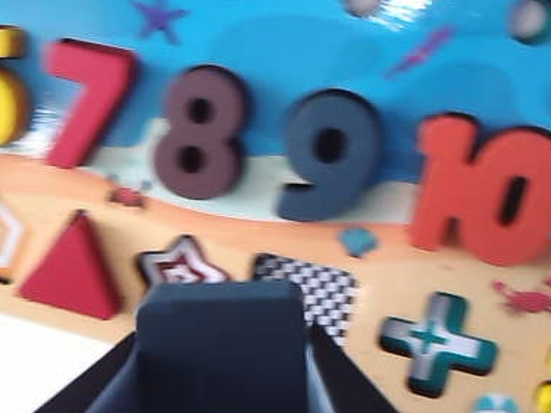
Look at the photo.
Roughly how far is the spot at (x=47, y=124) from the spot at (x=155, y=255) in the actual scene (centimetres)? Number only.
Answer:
5.4
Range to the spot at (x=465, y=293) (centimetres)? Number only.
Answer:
19.6
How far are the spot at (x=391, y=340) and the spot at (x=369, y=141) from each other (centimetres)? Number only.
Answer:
6.5
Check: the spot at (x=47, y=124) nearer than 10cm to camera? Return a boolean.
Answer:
false
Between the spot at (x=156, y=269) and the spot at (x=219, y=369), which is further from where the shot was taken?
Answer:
spot at (x=156, y=269)
